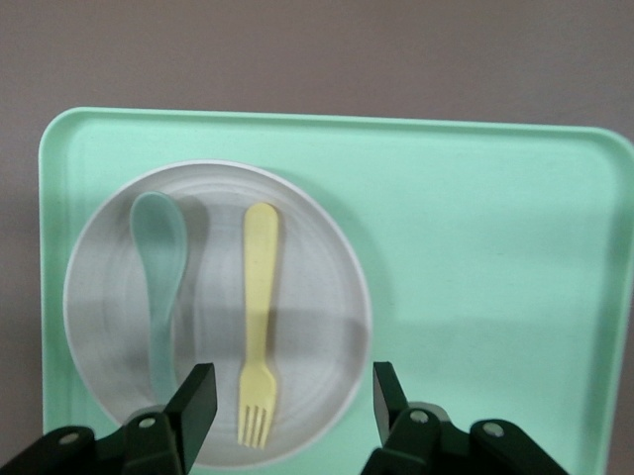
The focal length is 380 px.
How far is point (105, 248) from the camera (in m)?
0.255
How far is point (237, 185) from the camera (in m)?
0.249
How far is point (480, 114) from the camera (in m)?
0.235
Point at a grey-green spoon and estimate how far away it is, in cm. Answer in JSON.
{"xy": [157, 222], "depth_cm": 24.9}
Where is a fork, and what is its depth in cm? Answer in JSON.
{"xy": [259, 385], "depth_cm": 25.7}
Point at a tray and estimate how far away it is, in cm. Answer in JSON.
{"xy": [487, 232], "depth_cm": 23.9}
